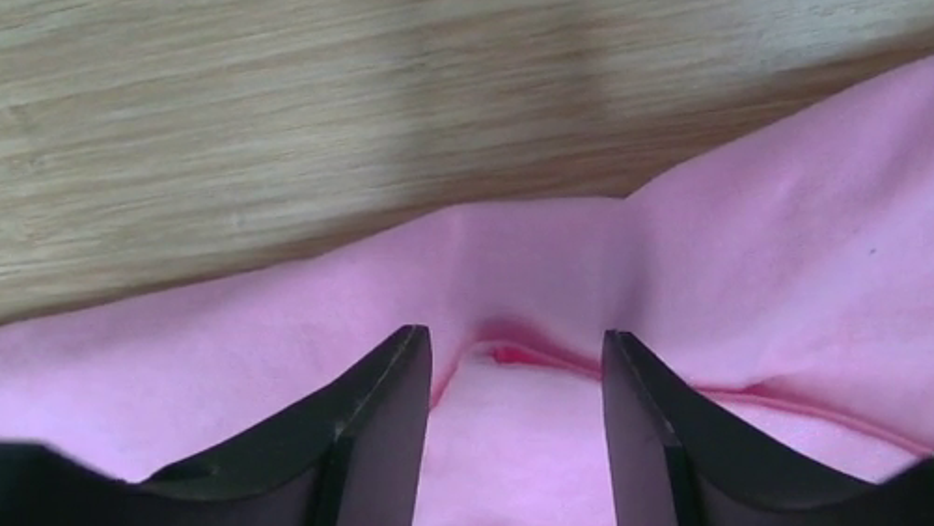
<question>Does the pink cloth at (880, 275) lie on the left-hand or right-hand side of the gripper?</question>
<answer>Right, as far as I can tell.</answer>
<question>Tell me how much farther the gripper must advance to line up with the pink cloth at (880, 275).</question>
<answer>11 mm ahead.</answer>
